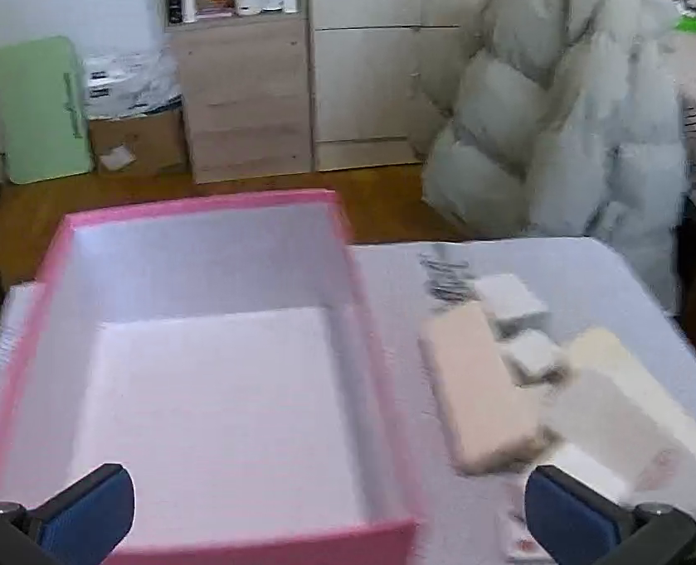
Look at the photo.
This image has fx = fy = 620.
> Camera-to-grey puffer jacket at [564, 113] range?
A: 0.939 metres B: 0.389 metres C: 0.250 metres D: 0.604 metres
A
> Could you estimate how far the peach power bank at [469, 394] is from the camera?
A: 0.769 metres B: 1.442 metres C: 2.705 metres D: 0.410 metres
D
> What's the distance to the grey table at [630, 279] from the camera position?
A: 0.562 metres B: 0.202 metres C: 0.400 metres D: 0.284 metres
A
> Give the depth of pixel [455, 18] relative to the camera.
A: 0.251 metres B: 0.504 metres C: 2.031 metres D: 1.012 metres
C
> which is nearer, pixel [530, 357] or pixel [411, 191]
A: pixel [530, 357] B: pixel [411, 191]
A
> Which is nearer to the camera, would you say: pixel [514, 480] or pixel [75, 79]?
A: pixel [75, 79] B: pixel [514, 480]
B
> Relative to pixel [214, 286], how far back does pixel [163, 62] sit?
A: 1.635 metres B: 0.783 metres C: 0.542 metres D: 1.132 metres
A
